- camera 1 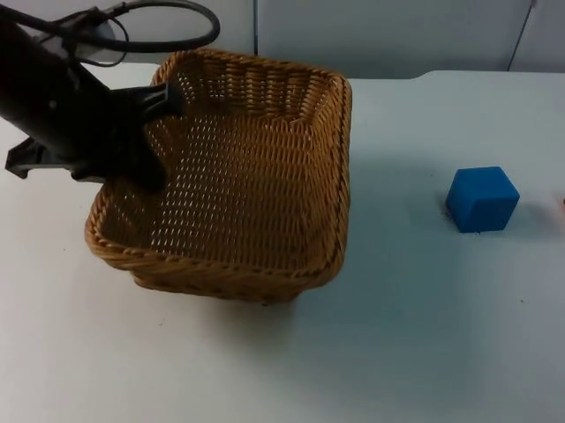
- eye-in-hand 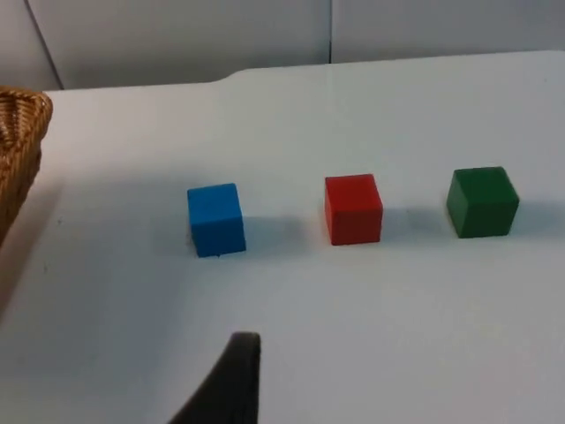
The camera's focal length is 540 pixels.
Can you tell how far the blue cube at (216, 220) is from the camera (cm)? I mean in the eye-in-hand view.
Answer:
Around 50.4 cm
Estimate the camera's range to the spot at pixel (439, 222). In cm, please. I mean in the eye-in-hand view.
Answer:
Around 55.8 cm
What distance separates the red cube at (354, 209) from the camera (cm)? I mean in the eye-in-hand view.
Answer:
Around 50.7 cm
